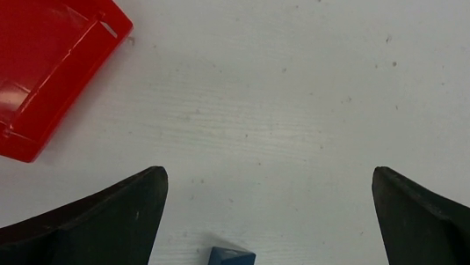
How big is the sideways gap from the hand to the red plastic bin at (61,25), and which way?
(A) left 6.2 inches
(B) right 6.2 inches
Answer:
A
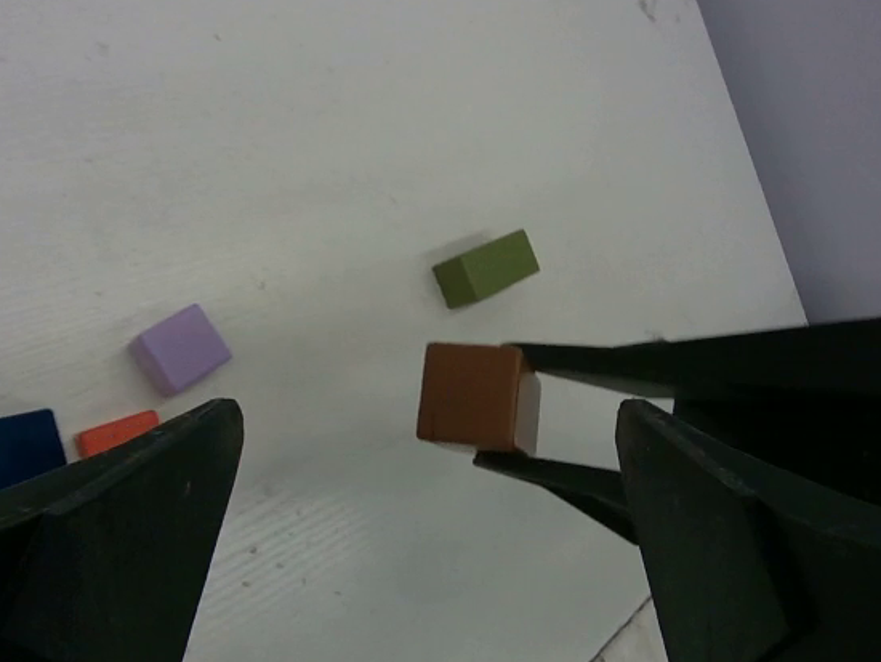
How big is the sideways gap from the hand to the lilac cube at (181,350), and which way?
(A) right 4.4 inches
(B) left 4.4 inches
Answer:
B
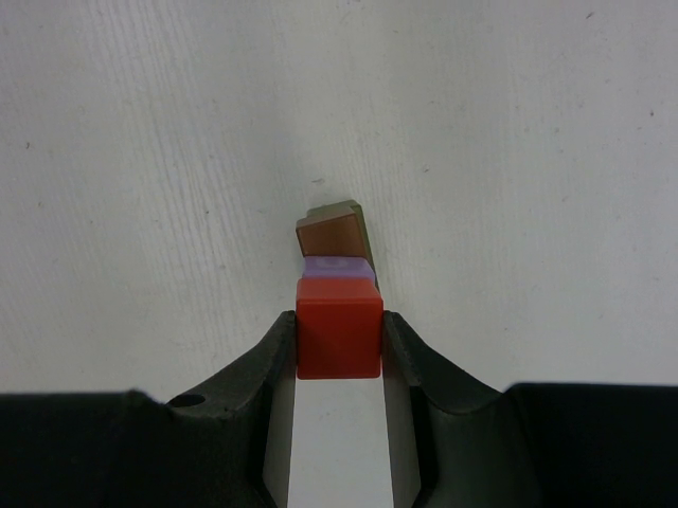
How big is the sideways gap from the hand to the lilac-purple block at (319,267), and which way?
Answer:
Left 0.4 inches
